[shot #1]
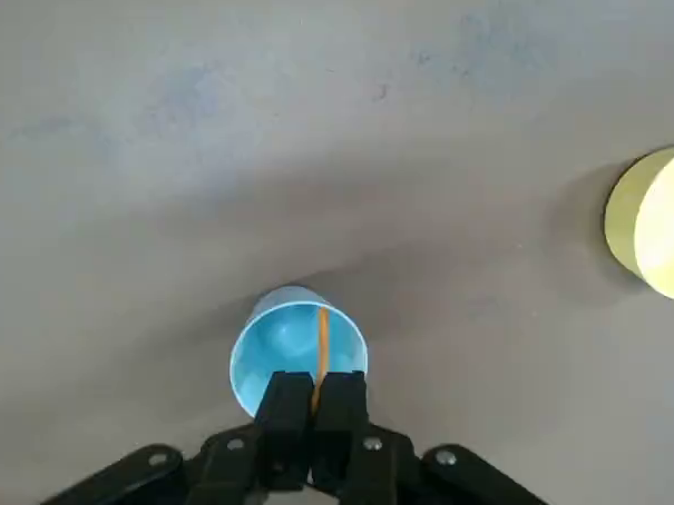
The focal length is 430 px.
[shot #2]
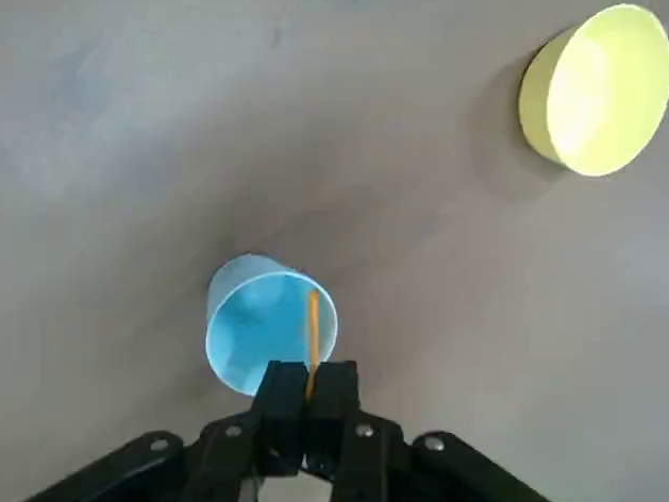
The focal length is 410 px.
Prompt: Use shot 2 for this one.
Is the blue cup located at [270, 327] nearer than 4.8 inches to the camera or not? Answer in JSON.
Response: {"result": false}

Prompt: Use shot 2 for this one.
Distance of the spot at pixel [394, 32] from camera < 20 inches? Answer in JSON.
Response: {"result": true}

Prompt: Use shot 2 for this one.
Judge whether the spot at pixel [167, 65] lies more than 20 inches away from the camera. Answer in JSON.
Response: {"result": false}

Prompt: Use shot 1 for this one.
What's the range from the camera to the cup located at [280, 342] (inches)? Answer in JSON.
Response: {"result_in": 12.3}

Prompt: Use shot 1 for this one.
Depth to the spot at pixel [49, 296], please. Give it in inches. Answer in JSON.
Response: {"result_in": 11.4}

